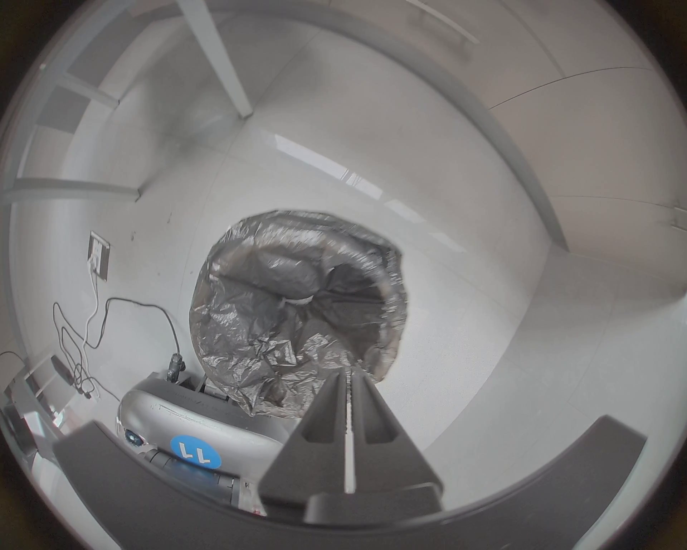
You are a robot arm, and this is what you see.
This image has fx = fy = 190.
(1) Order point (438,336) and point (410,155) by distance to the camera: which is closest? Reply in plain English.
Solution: Of point (438,336) and point (410,155), nearest the camera position is point (410,155).
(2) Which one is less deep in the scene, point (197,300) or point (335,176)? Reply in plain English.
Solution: Between point (197,300) and point (335,176), the one closer to the camera is point (197,300).
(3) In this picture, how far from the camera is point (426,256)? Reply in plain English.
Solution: From the lens, point (426,256) is about 46.7 cm away.
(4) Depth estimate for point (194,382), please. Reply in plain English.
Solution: Seen from the camera, point (194,382) lies at a depth of 38.4 cm.
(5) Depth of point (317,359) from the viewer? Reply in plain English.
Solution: The picture puts point (317,359) at a depth of 22.5 cm.
